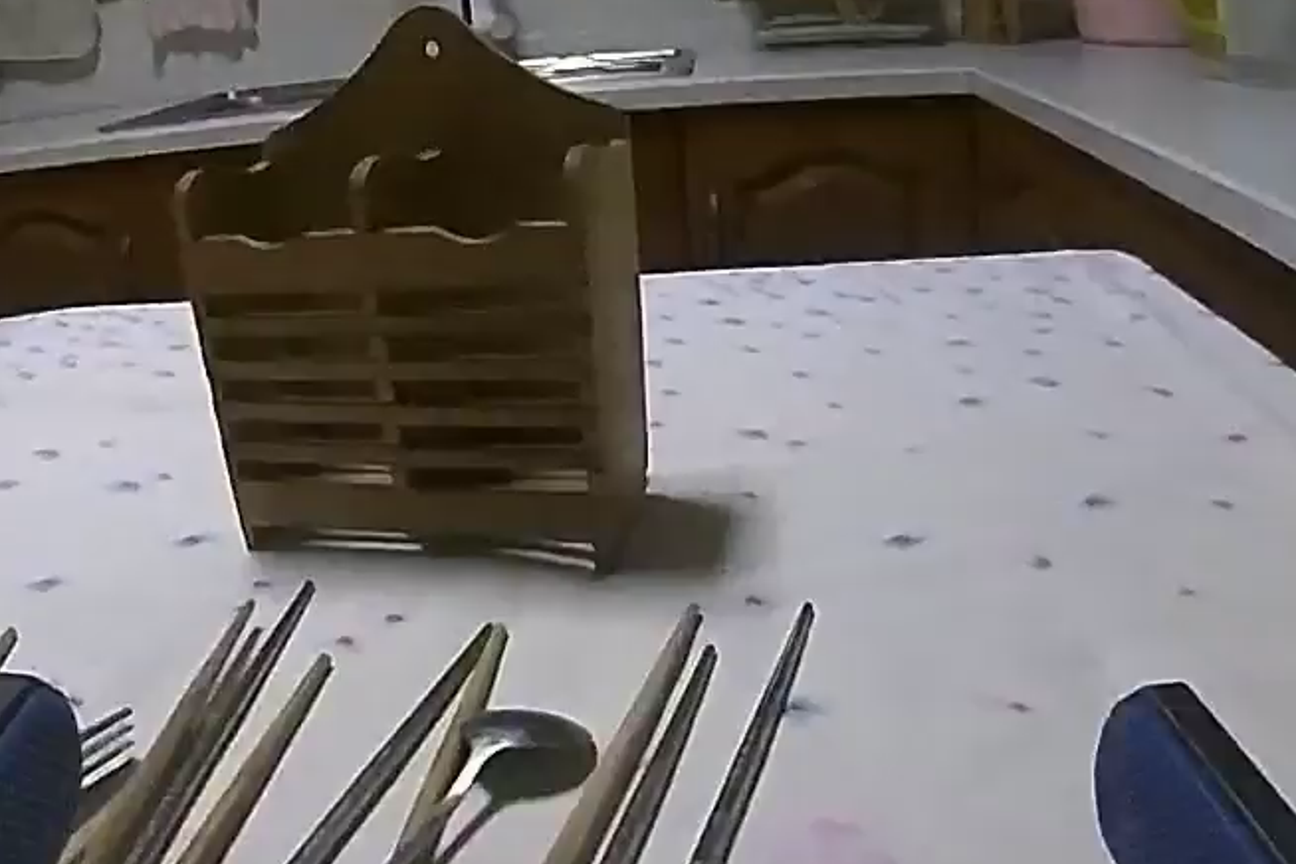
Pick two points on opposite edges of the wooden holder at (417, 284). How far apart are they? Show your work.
Actual size ≈ 18.9 cm
Edges: (396, 22), (420, 542)
Apparent size = sqrt((420 - 396)^2 + (542 - 22)^2) = 521 px
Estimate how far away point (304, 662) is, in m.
0.358
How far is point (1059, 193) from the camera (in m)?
1.070
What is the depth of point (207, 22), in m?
2.012
